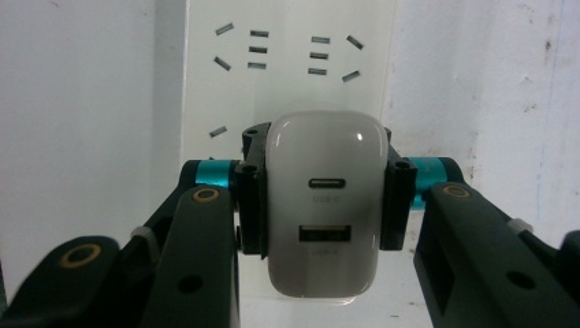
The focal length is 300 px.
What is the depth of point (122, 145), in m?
0.16
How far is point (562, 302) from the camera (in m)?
0.05
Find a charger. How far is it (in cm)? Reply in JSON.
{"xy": [327, 146], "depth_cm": 8.5}
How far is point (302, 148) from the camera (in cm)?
8.5
